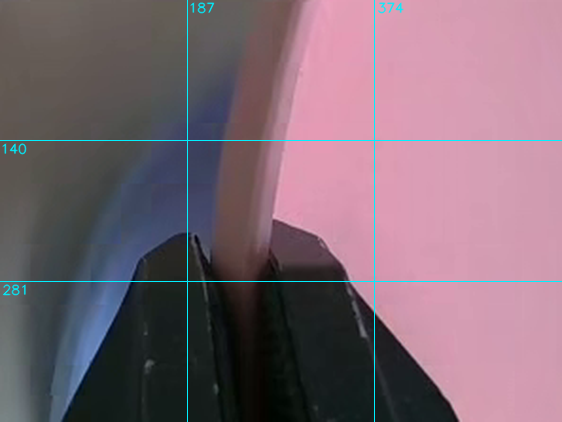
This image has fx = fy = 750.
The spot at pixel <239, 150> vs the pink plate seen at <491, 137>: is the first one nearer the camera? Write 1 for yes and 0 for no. 1
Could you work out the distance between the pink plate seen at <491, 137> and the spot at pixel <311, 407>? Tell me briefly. Best guess: 11.0 centimeters.
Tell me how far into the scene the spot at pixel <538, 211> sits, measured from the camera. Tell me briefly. That's 17.6 centimeters.
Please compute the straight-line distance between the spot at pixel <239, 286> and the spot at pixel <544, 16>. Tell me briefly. My estimate is 12.4 centimeters.
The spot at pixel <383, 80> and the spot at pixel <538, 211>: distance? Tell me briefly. Around 6.0 centimeters, point to point.
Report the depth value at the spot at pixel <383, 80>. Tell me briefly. The spot at pixel <383, 80> sits about 13.5 centimeters away.
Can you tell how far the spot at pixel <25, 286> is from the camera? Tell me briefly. That's 17.0 centimeters.
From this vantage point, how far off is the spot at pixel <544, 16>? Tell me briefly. About 17.5 centimeters from the camera.
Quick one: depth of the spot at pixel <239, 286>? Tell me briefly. About 7.9 centimeters from the camera.
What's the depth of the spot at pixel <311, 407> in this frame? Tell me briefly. Estimated at 6.5 centimeters.
